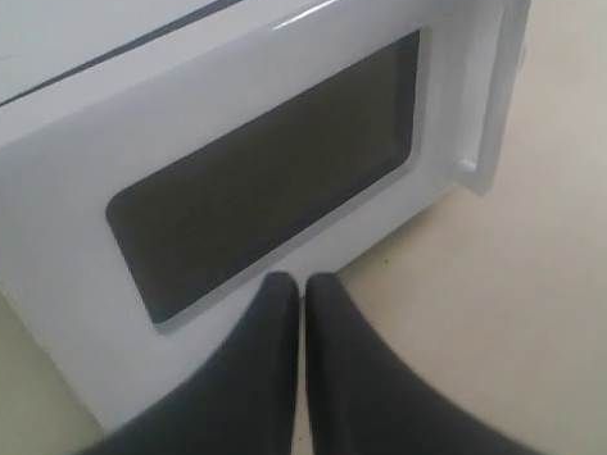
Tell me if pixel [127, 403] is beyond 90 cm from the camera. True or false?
false
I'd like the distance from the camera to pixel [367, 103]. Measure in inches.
15.8 in
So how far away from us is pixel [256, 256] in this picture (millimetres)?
430 mm
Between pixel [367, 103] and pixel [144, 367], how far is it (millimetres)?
217 mm
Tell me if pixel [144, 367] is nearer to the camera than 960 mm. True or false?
true
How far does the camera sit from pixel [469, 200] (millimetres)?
557 mm
